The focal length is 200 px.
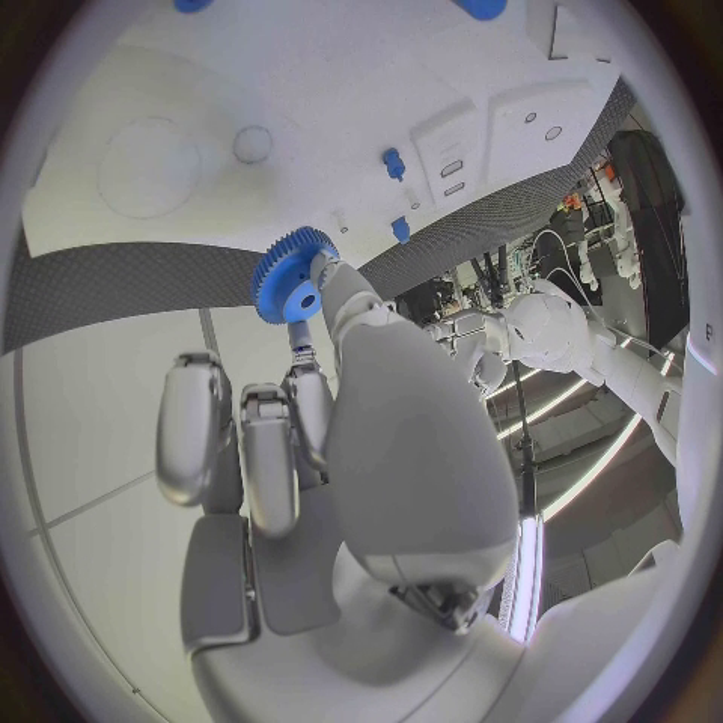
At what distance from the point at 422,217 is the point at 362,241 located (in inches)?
3.49

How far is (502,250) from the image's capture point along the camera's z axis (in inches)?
22.76

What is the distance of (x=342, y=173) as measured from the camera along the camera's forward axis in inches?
5.41

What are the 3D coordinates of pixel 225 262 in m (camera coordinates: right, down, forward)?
(-0.146, -0.090, 0.192)

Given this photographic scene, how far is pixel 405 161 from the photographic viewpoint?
0.141m

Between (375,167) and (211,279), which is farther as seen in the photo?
(211,279)

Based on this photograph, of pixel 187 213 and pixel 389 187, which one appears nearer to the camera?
pixel 187 213

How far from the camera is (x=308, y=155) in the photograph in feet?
0.359

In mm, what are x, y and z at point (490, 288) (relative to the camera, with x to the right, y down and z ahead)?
(516, -227, 662)

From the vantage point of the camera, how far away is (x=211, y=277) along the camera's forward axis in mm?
202

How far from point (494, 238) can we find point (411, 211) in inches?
14.39

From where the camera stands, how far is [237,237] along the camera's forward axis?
0.156 meters

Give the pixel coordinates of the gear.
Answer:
[294, 277]

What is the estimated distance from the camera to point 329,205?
0.169m

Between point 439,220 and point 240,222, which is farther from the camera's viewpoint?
point 439,220

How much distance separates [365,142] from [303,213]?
0.076m

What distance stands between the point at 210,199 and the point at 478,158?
0.772 ft

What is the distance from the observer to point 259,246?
18.4 centimetres
